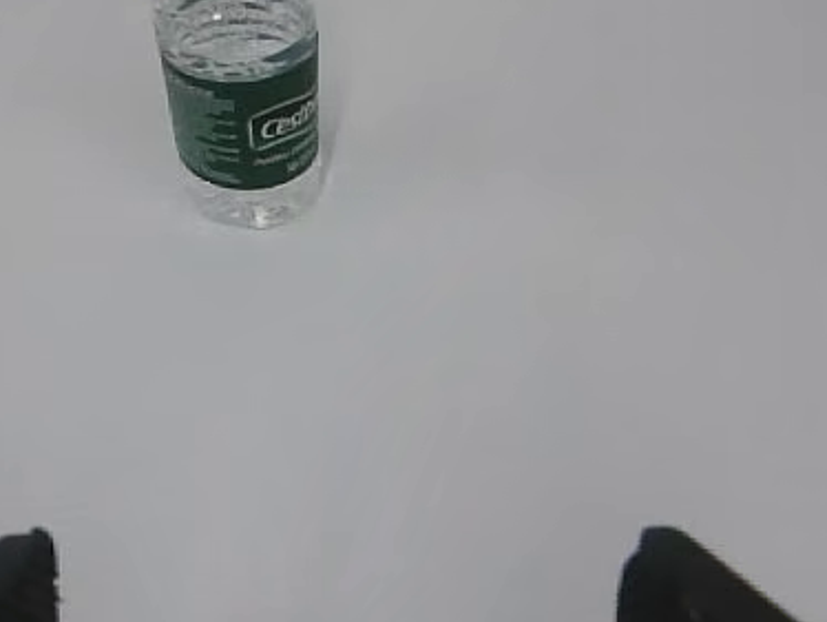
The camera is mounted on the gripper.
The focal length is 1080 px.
Q1. For the bottle, what's the left/right correction for the gripper? In cm, please.
A1. 2.8 centimetres to the left.

Q2. tcp to the bottle along the approach axis, how far
In cm, please.
A2. 29.8 centimetres.

Q3. Vertically, in the gripper's view, how far is the bottle from the jaws' center line? In cm, please.
A3. 0.7 centimetres up.

